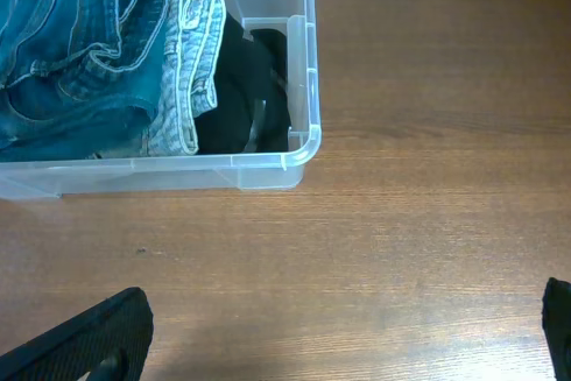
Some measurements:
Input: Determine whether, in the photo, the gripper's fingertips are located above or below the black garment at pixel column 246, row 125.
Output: below
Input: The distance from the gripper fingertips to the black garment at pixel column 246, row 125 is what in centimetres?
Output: 30.6 cm
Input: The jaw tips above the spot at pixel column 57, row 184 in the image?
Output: no
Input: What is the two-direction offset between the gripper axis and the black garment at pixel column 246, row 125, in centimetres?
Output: 8.5 cm to the left / 4.5 cm down
